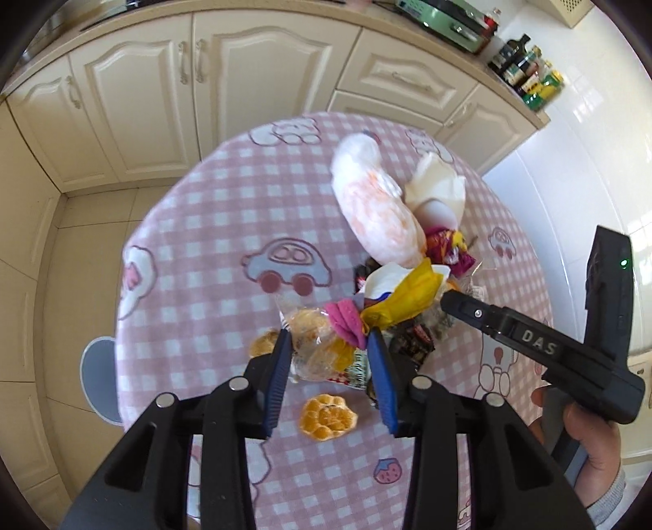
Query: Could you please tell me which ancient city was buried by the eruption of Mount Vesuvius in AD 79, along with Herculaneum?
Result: Pompeii
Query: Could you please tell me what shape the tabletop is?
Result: The tabletop is round.
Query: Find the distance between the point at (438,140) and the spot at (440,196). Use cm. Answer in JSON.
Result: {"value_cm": 77.6}
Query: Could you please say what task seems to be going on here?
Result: A gripper seems to be picking up or sorting a pile of wrapped snacks and scraps on a table.
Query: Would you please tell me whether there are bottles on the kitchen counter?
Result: Yes, there are several bottles on the counter.
